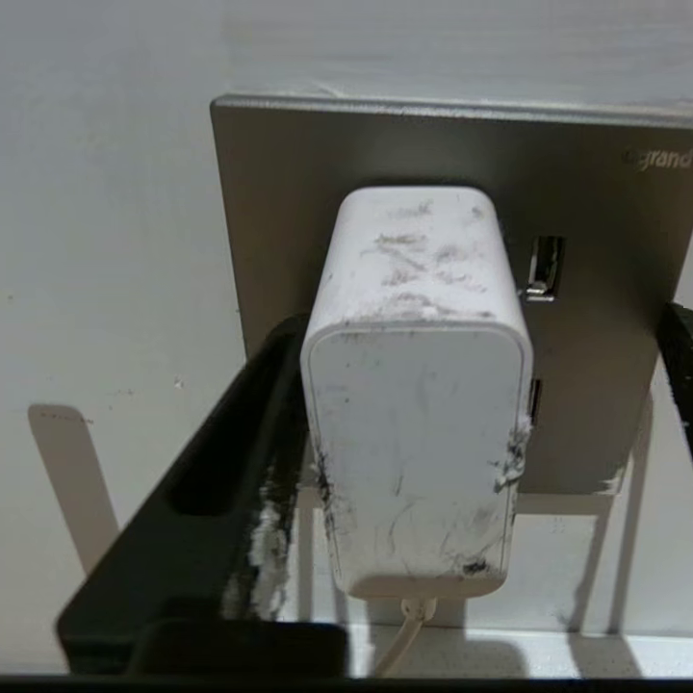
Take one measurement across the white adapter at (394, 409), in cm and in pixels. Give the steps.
Physical span ≈ 2.8 cm
Edge pixels: (306, 409), (529, 409)
Span in the image = 529 - 306 = 223 px
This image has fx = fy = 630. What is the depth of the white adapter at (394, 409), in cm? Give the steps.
Depth = focal length · physical span / span in the image = 630 · 2.8 / 223 = 7.9 cm
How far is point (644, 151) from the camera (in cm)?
10.3
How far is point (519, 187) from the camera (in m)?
0.106
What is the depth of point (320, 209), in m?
0.108
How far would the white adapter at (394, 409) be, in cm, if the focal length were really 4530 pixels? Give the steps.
Depth = focal length · physical span / span in the image = 4530 · 2.8 / 223 = 56.9 cm
